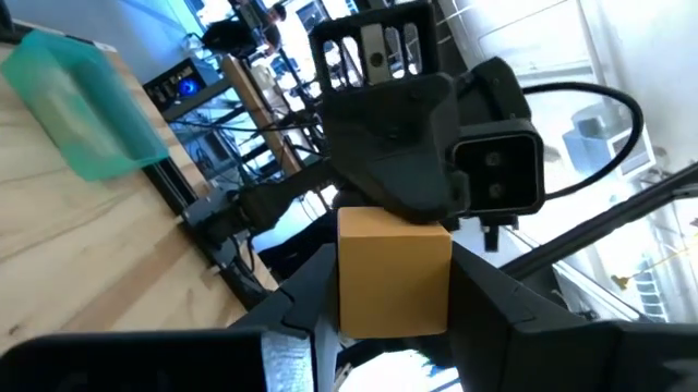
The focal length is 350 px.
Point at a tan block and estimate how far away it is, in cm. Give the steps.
Pixel: (394, 250)
Edge pixels: (394, 217), (394, 337)
Apparent size = 337 - 217 = 120 px
True size: about 3.4 cm
Depth = focal length * true size / apparent size = 350 * 3.4 / 120 = 9.9 cm
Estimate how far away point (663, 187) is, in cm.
64.4
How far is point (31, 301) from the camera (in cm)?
32.3
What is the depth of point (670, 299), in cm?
321.9
